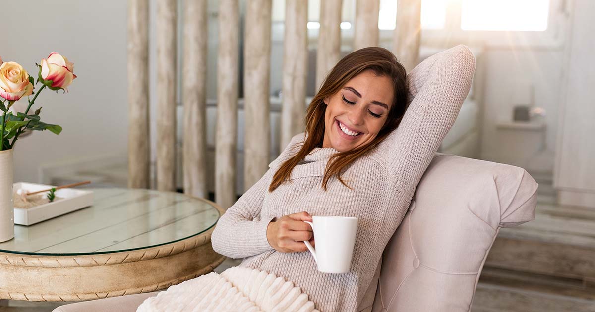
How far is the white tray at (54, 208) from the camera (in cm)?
166.3
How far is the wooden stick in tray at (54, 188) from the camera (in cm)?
176.4
